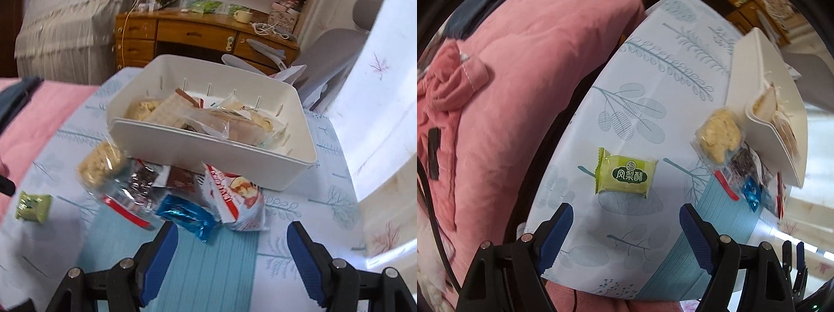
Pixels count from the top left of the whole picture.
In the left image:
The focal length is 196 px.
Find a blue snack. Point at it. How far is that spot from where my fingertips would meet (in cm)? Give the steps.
Where the fingertips would meet: at (233, 226), depth ≈ 12.9 cm
Blue snack: at (185, 216), depth ≈ 24.3 cm
Forward = object depth - fingertip depth = 24.3 - 12.9 = 11.4 cm
Right of the fingertips ≈ -6.1 cm
Down from the fingertips ≈ 2.0 cm
Total distance = √(forward² + right² + down²) = √(11.4² + (-6.1)² + 2.0²) = 13.1 cm
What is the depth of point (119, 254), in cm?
20.5
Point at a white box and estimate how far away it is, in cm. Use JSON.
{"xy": [200, 151], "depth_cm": 25.7}
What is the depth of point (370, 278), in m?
0.064
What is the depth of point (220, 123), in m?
0.270
